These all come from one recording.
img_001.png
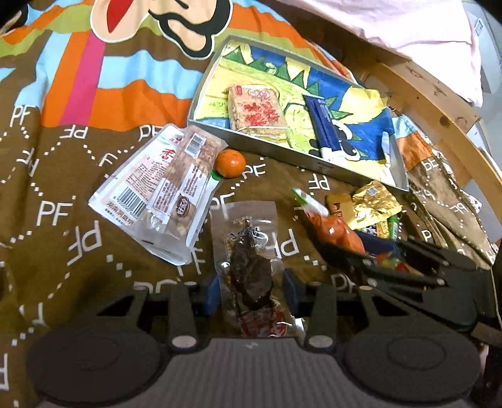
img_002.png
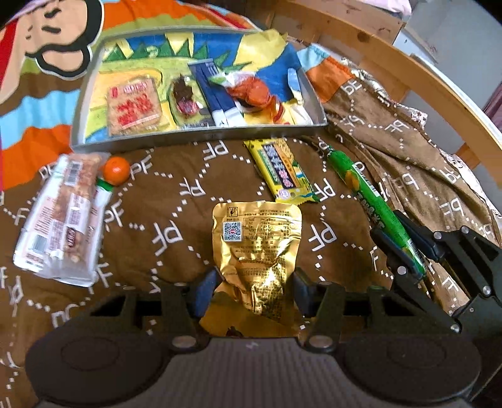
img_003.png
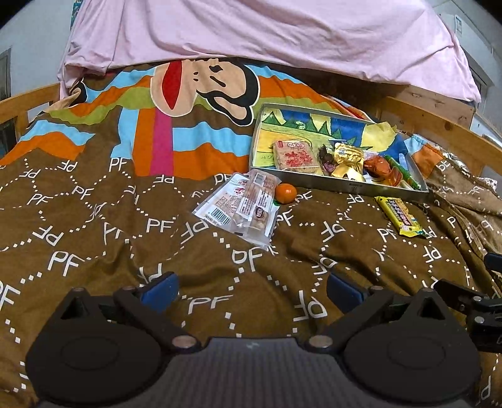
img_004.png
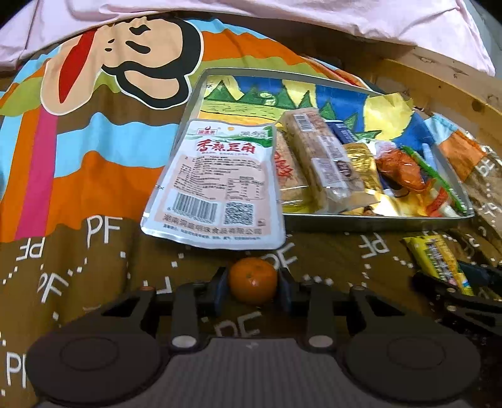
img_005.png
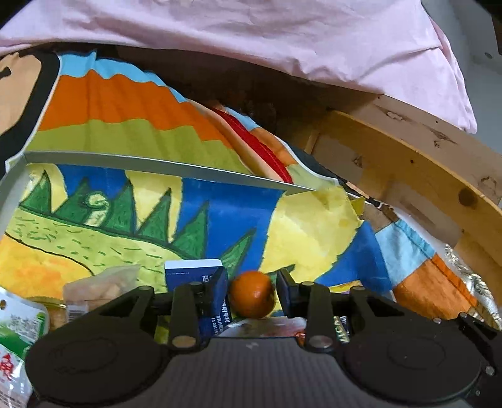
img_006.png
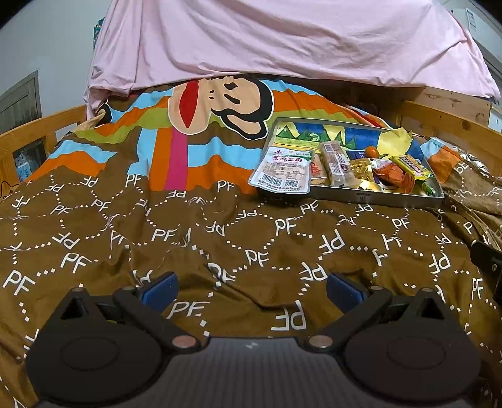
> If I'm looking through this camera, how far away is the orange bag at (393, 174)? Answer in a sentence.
From the lens, the orange bag at (393, 174) is about 372 mm away.
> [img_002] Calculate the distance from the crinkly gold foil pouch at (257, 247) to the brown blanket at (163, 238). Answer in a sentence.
The crinkly gold foil pouch at (257, 247) and the brown blanket at (163, 238) sit about 97 mm from each other.
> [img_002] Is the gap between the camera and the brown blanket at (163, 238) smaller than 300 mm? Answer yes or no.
yes
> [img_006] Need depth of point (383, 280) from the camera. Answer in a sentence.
The distance between the lens and point (383, 280) is 195 mm.
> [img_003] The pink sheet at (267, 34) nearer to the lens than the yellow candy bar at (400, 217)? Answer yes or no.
no
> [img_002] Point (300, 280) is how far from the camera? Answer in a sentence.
The camera's distance to point (300, 280) comes out to 122 mm.
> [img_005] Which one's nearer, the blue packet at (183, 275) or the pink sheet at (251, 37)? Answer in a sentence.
Of the blue packet at (183, 275) and the pink sheet at (251, 37), the one in front from the camera's view is the blue packet.
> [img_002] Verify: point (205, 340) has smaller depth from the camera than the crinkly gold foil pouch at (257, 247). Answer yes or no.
yes
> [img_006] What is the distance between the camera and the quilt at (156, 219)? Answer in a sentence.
The camera is separated from the quilt at (156, 219) by 320 mm.
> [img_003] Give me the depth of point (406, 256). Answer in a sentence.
The picture puts point (406, 256) at a depth of 247 mm.
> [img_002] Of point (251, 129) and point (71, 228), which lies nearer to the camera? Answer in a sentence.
Between point (251, 129) and point (71, 228), the one more in the foreground is point (71, 228).
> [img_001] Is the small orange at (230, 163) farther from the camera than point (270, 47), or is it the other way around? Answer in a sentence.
Of the small orange at (230, 163) and point (270, 47), the one farther from the camera is point (270, 47).
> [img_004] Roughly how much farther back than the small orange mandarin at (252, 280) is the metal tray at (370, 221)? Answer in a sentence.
Behind the small orange mandarin at (252, 280), at a greater camera distance, sits the metal tray at (370, 221), by 53 mm.
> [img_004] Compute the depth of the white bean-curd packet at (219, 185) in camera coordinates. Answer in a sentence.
The white bean-curd packet at (219, 185) sits 186 mm from the camera.
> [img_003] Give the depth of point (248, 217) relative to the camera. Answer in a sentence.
The camera is separated from point (248, 217) by 259 mm.
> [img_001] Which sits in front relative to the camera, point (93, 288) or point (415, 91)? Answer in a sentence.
Checking point (93, 288) against point (415, 91), the one with less depth is point (93, 288).
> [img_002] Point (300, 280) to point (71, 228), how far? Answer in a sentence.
The distance from point (300, 280) to point (71, 228) is 194 mm.
